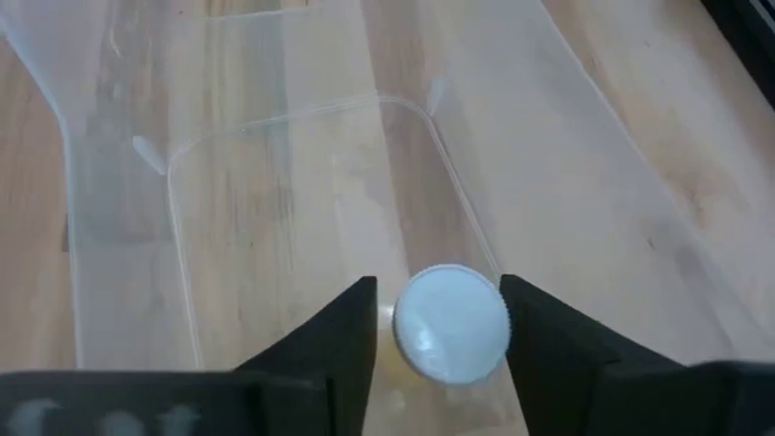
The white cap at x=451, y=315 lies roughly 0.035m from the fingertips.
